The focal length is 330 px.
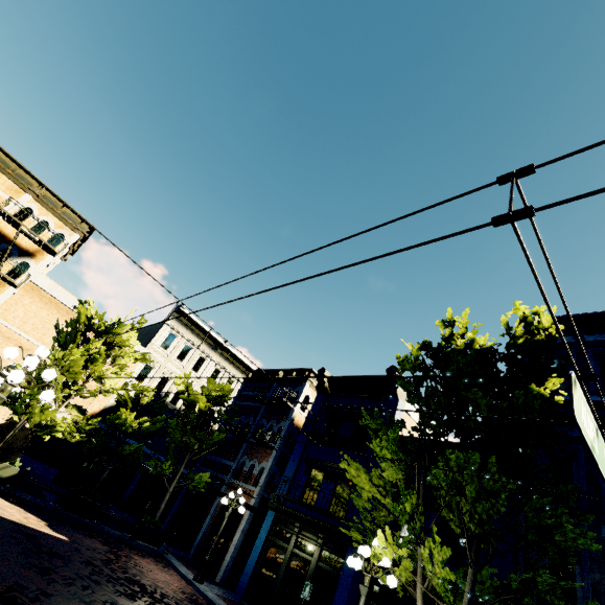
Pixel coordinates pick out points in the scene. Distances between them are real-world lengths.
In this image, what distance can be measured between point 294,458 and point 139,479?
512 inches

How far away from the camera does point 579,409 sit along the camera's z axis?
9.96ft

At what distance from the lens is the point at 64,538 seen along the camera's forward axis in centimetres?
1114

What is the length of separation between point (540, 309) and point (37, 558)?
1530 centimetres

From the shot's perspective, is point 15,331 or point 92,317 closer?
point 92,317

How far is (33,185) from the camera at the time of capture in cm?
1918

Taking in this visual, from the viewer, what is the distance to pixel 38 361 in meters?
6.38

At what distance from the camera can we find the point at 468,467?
27.0 ft

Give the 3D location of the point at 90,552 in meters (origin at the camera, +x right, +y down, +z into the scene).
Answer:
(-7.10, 8.38, 11.16)

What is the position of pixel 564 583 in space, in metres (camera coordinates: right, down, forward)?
(4.95, 5.31, 6.29)

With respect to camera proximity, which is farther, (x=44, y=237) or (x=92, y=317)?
(x=44, y=237)

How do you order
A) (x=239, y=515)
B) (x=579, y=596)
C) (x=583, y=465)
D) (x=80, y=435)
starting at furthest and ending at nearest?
(x=239, y=515), (x=80, y=435), (x=583, y=465), (x=579, y=596)

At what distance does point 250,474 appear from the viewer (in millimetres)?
19884

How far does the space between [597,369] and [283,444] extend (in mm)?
15300

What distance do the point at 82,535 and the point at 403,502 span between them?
12.2 m

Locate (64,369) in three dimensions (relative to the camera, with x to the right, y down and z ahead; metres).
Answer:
(-10.17, 2.88, 14.27)

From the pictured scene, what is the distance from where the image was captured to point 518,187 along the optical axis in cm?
267

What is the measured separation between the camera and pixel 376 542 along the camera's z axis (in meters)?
8.96

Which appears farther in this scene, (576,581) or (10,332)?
(10,332)

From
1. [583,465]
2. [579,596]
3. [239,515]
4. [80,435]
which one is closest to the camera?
[579,596]

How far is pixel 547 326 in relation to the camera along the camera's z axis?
973 cm

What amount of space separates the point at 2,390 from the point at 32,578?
4.69 meters

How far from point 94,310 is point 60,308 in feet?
22.4
